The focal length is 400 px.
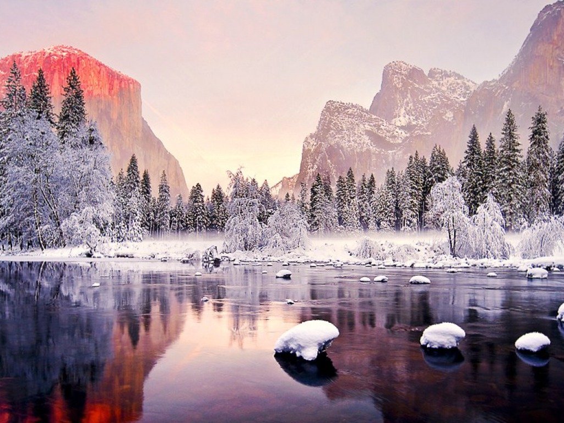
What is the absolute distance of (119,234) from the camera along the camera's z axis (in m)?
49.9

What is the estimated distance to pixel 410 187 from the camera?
73.4m

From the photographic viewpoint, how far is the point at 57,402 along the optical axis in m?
5.80

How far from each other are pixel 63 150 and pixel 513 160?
53596mm

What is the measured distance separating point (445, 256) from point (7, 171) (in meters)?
43.9

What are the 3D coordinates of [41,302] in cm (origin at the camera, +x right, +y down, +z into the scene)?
(-886, 335, 1471)

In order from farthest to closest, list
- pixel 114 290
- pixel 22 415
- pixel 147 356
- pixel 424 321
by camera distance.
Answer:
1. pixel 114 290
2. pixel 424 321
3. pixel 147 356
4. pixel 22 415

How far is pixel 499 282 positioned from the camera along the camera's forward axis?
70.4 ft

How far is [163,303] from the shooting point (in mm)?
14816

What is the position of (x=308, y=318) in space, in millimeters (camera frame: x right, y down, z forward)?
(789, 3217, 12139)

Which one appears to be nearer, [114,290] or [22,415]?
[22,415]

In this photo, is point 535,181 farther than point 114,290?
Yes

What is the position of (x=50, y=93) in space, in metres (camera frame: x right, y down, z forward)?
(-31.91, -16.20, 55.15)

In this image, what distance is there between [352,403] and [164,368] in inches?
144

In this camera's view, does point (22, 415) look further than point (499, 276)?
No

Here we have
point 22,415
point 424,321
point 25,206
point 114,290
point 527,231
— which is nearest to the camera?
point 22,415

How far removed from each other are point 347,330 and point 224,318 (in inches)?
153

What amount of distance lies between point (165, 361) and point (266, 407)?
3100 mm

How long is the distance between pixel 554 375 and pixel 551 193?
1946 inches

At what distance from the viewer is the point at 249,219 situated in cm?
4625

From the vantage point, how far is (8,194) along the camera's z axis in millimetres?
41052

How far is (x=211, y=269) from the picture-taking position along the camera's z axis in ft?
106

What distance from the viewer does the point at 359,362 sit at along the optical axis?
7966 millimetres
